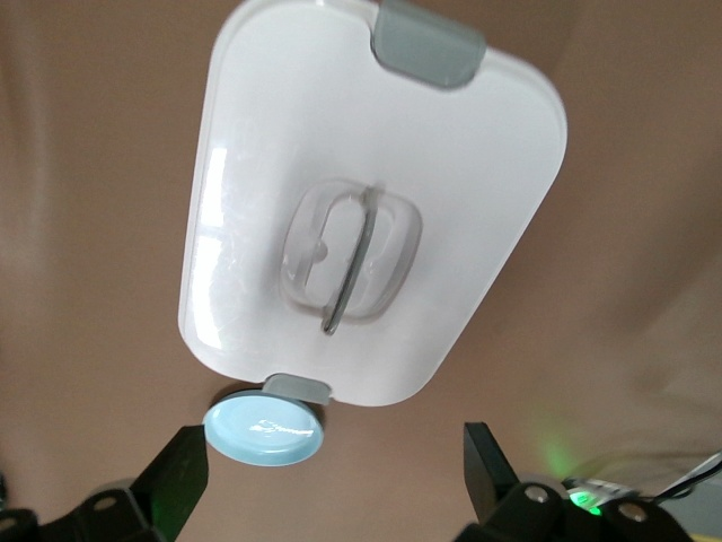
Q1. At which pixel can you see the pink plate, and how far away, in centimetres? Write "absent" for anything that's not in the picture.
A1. absent

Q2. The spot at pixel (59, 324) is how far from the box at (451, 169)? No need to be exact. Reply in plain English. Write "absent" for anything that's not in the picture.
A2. My estimate is 57cm.

